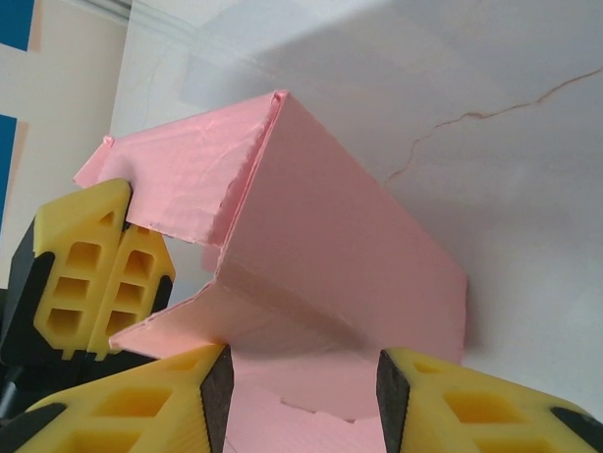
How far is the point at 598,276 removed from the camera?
112 millimetres

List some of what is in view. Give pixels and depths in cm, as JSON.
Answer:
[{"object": "raised paper box", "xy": [331, 246], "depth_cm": 9.1}]

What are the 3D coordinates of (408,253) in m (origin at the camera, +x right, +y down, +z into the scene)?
(0.032, 0.008, 0.116)

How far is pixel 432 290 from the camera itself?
4.86 inches

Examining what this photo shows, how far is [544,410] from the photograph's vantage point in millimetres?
62

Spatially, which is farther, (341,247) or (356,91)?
(356,91)

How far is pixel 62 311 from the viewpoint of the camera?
0.458ft

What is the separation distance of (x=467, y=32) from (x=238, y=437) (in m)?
0.256

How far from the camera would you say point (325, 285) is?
0.087 meters

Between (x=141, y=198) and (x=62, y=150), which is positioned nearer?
(x=141, y=198)

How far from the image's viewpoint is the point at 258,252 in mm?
76

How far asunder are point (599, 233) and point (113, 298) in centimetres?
16.4

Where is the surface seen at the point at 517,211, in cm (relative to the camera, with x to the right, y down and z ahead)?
(7.4, -0.5, 13.2)

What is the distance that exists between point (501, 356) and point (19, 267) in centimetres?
17.6

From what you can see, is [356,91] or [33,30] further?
[33,30]

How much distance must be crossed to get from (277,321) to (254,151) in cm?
3.6

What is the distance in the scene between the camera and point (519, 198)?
0.132m

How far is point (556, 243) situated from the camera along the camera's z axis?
4.78 inches
